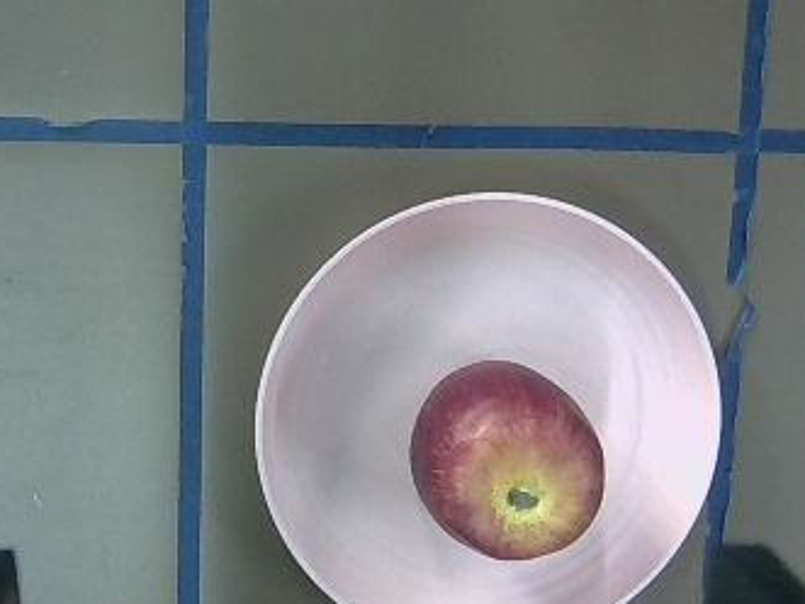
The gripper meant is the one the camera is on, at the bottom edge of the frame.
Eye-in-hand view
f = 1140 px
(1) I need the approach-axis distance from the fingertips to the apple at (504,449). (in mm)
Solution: around 258 mm
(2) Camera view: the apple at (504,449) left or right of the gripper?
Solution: right
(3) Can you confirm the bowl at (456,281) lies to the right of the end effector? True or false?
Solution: true
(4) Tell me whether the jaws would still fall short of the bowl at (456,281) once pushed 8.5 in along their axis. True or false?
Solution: true
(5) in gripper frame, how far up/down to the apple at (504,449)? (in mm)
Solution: down 71 mm
